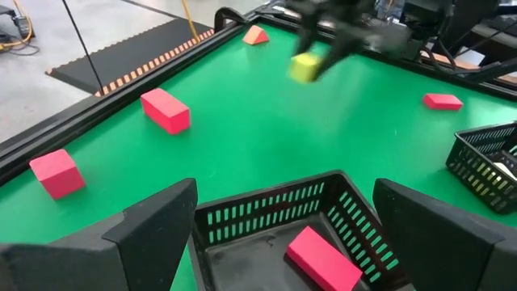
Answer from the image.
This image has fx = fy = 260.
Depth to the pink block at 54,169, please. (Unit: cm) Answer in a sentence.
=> The pink block at 54,169 is at a depth of 24.2 cm.
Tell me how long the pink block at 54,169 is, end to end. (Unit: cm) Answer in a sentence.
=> The estimated length of the pink block at 54,169 is 4.1 cm.
